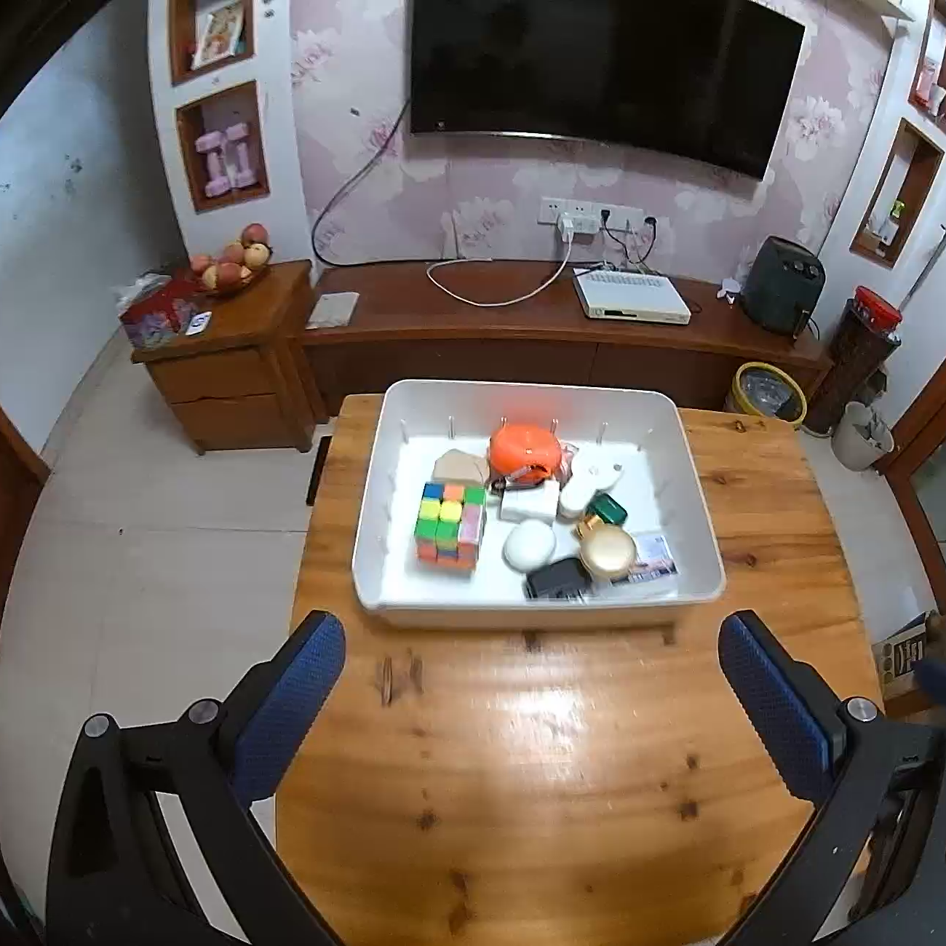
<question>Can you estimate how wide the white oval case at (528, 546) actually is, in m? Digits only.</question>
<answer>0.046</answer>
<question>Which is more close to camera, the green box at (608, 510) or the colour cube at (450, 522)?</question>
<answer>colour cube</answer>
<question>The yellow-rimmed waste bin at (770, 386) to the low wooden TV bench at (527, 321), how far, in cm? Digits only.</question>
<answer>78.5</answer>
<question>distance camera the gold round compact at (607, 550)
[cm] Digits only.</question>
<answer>39.7</answer>
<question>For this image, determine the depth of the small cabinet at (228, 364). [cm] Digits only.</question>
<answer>95.7</answer>
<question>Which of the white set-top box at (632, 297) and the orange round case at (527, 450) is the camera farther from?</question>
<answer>white set-top box</answer>
